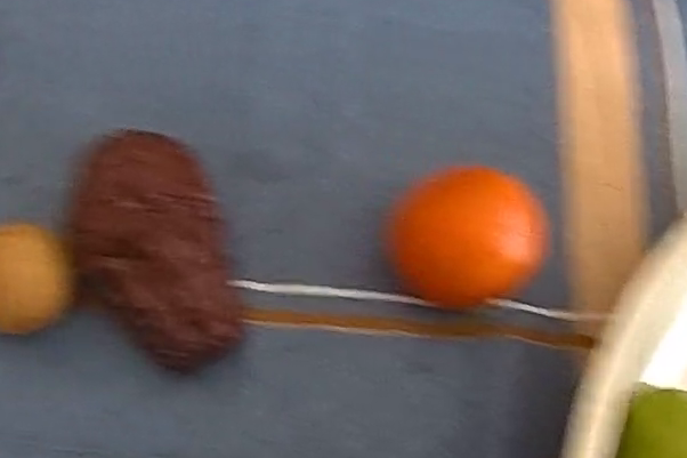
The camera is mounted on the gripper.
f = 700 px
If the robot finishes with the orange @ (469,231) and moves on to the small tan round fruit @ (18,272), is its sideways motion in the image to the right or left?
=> left
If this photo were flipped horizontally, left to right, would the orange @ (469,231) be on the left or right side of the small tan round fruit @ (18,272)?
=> left
